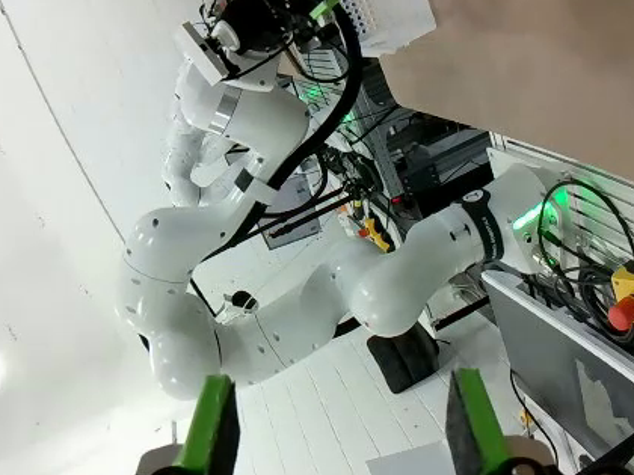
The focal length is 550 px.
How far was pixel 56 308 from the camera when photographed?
4378 mm

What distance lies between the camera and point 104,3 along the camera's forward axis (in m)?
3.69

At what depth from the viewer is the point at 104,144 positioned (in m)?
4.06

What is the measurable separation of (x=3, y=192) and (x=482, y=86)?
4.26 meters

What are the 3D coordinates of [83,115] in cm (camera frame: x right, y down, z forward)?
(-181.3, -95.8, 393.1)

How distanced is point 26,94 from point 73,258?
141.7 centimetres

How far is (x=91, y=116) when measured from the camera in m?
3.95

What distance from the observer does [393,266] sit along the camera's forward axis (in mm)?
831

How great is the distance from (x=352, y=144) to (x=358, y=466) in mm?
1750

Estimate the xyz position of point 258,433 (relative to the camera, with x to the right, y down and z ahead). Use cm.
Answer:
(-36.5, 122.4, 325.8)

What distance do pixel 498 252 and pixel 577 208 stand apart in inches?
5.99

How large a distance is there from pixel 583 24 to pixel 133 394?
14.006 ft

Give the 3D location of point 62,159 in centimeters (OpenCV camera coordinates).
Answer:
(-201.0, -62.9, 398.6)

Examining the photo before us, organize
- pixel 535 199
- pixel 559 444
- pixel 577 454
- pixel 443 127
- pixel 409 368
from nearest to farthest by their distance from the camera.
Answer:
pixel 535 199
pixel 577 454
pixel 559 444
pixel 443 127
pixel 409 368

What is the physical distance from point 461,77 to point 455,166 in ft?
5.40

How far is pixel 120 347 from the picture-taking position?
4.67 meters

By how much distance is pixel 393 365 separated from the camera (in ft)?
9.87

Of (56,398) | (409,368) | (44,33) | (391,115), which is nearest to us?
(391,115)

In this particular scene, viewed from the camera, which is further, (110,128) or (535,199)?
(110,128)

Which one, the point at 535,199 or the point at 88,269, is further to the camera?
the point at 88,269

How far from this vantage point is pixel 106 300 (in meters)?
4.50

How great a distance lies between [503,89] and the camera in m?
0.62

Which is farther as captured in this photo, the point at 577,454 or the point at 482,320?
the point at 482,320
